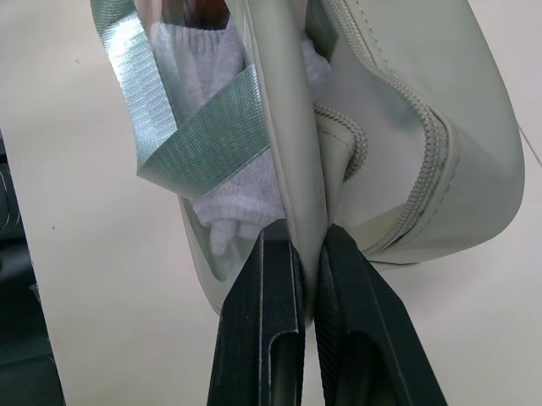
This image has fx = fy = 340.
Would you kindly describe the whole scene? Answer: A black gripper reaches in from the bottom of the view and pinches the edge of a pale grey-green bag with an open zipper. A greenish woven strap crosses the bag, and a light knitted item can be seen behind it. The bag is over a pale surface, with some dark objects at the left edge.
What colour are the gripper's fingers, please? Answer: Black
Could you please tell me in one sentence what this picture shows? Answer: A dark two-fingered gripper is holding the edge of an open, pale zippered bag with a light knitted item visible inside, above a light-coloured surface.
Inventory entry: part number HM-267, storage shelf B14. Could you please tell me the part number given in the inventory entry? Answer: HM-267
the depth at point x=227, y=158? Give it in inches. Answer: 4.2 inches
From this vantage point, how far off is point x=448, y=211? Give it in inches. Answer: 3.6 inches
I want the depth gap: how far behind the green pouch seen at x=297, y=168 is point x=405, y=248? Give it in inches. Answer: 1.2 inches
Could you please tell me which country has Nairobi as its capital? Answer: Kenya
